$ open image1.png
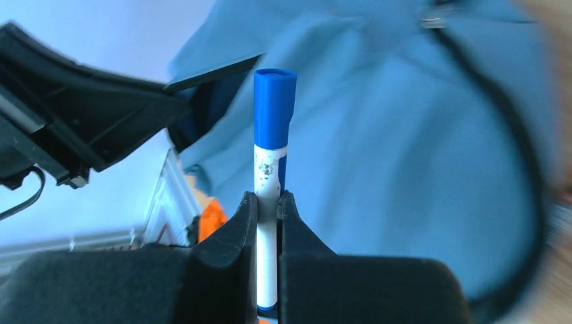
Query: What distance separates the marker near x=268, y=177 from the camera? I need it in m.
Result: 0.13 metres
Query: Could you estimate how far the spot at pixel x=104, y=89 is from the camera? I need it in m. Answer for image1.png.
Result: 0.20 metres
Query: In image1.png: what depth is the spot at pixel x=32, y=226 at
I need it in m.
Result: 0.65 metres
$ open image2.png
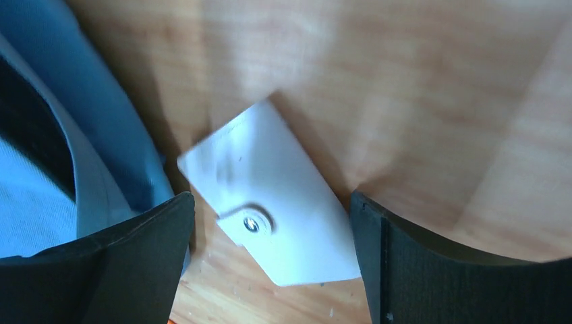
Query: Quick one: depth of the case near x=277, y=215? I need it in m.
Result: 0.16 metres
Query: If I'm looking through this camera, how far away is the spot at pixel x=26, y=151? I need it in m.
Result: 0.13 metres
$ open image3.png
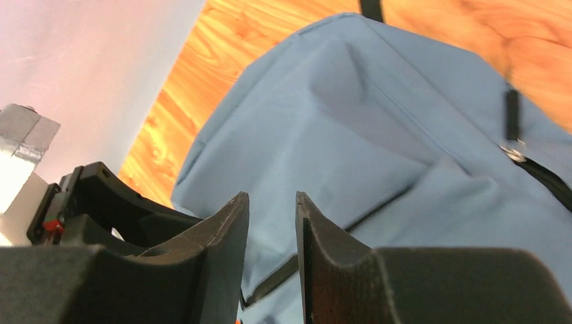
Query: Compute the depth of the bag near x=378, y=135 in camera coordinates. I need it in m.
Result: 0.22 metres
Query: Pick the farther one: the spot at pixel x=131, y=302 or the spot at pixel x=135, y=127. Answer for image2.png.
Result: the spot at pixel x=135, y=127
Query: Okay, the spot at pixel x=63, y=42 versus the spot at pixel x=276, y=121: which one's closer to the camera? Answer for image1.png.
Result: the spot at pixel x=276, y=121
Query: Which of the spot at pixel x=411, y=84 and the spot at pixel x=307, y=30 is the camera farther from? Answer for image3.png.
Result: the spot at pixel x=307, y=30
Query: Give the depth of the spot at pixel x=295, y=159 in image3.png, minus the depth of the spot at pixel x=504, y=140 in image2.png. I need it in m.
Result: 0.13 metres
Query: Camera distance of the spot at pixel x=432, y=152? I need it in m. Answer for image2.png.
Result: 0.12 metres
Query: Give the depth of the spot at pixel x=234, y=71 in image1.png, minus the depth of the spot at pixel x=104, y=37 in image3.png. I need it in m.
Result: -0.25 metres
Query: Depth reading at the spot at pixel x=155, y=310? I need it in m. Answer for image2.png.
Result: 0.10 metres
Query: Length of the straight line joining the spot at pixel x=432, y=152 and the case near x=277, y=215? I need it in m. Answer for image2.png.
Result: 0.08 metres
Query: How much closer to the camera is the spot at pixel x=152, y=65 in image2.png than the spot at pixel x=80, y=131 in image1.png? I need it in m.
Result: 0.04 metres
